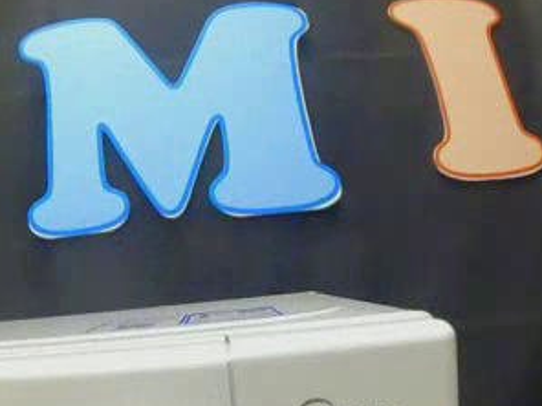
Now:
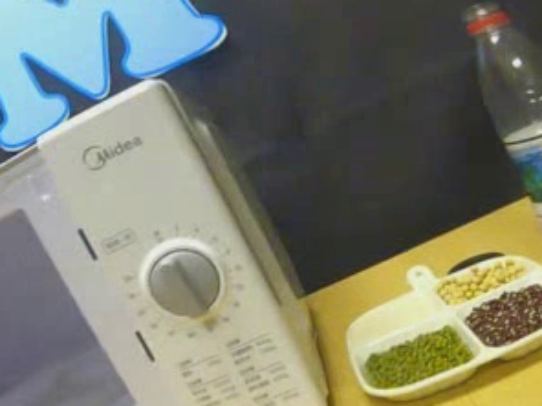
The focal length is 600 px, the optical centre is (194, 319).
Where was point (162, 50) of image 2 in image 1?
[261, 187]
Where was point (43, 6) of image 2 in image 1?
[150, 78]
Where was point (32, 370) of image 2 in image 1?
out of view
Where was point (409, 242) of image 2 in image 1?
out of view
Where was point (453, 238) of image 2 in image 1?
out of view
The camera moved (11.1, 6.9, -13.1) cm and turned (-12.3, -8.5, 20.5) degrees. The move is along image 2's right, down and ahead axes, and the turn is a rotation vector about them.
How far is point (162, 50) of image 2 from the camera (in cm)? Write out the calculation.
Same point in image 1: (261, 187)
Lens distortion: too large to triangulate
Estimated depth ≈ 69.8 cm
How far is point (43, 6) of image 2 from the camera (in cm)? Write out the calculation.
Same point in image 1: (150, 78)
Lens distortion: too large to triangulate
Estimated depth ≈ 70.0 cm
